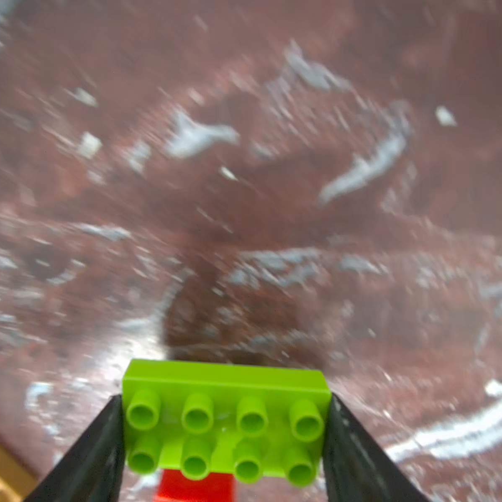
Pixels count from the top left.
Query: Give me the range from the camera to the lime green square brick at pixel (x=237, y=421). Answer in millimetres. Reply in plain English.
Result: The z-distance from the camera to the lime green square brick at pixel (x=237, y=421) is 82 mm.
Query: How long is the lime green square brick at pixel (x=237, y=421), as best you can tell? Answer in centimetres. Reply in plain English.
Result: Physically, the lime green square brick at pixel (x=237, y=421) is about 5.9 cm in length.
